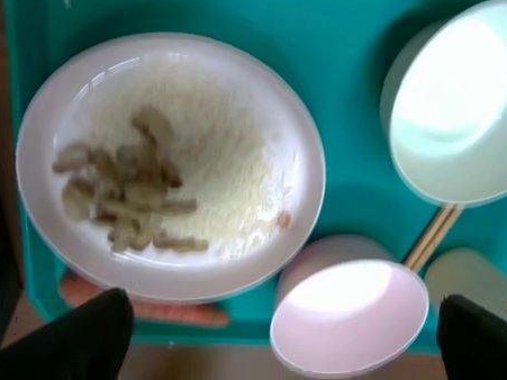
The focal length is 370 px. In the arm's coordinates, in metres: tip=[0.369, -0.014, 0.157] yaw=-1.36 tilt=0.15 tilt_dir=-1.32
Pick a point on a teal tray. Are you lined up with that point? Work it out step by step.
Teal tray: at (326, 26)
Where the gripper would land: (248, 126)
Error right in the picture: about 0.049 m
Error up in the picture: about 0.060 m
Picture right, in the arm's axes = (cos(yaw), sin(yaw)) = (cos(-1.36), sin(-1.36)) = (0.209, -0.978)
Picture up, in the arm's axes = (-sin(yaw), cos(yaw)) = (0.978, 0.209)
Move = error right * picture right + error up * picture up = 0.049 * (0.209, -0.978) + 0.060 * (0.978, 0.209) = (0.069, -0.035) m
New position = tip + move = (0.369, -0.014) + (0.069, -0.035) = (0.438, -0.049) m
Distance to move = sqrt(0.069^2 + (-0.035)^2) = 0.077 m
Lined up (within 0.02 m)? 0.077 >= 0.02, so no
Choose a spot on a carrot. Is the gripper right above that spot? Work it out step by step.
Carrot: at (79, 290)
Where the gripper would land: (248, 126)
Error right in the picture: about -0.123 m
Error up in the picture: about -0.111 m
Picture right, in the arm's axes = (cos(yaw), sin(yaw)) = (cos(-1.36), sin(-1.36)) = (0.209, -0.978)
Picture up, in the arm's axes = (-sin(yaw), cos(yaw)) = (0.978, 0.209)
Move = error right * picture right + error up * picture up = -0.123 * (0.209, -0.978) + (-0.111) * (0.978, 0.209) = (-0.134, 0.097) m
New position = tip + move = (0.369, -0.014) + (-0.134, 0.097) = (0.235, 0.083) m
Distance to move = sqrt((-0.134)^2 + 0.097^2) = 0.165 m
Lined up (within 0.02 m)? 0.165 >= 0.02, so no
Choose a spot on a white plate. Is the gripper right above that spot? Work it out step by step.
White plate: at (162, 277)
Where the gripper would land: (248, 126)
Error right in the picture: about -0.068 m
Error up in the picture: about -0.114 m
Picture right, in the arm's axes = (cos(yaw), sin(yaw)) = (cos(-1.36), sin(-1.36)) = (0.209, -0.978)
Picture up, in the arm's axes = (-sin(yaw), cos(yaw)) = (0.978, 0.209)
Move = error right * picture right + error up * picture up = -0.068 * (0.209, -0.978) + (-0.114) * (0.978, 0.209) = (-0.126, 0.043) m
New position = tip + move = (0.369, -0.014) + (-0.126, 0.043) = (0.243, 0.029) m
Distance to move = sqrt((-0.126)^2 + 0.043^2) = 0.133 m
Lined up (within 0.02 m)? 0.133 >= 0.02, so no
